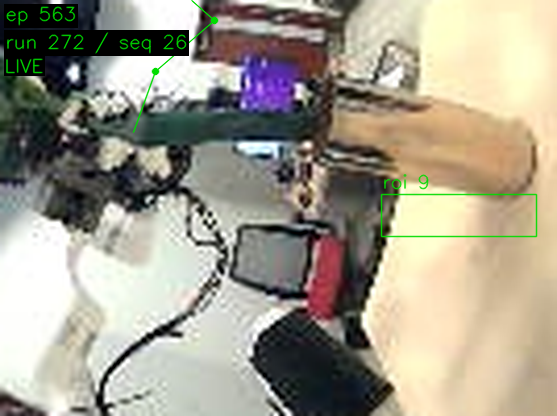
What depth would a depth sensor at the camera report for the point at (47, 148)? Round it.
1 ft.
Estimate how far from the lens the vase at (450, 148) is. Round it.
1 ft.
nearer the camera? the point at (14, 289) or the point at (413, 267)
The point at (413, 267).
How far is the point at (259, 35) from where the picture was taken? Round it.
13 ft.
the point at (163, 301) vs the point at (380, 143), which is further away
The point at (163, 301).
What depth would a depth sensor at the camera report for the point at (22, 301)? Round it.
6 ft.
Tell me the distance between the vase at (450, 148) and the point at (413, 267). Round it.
1 ft.
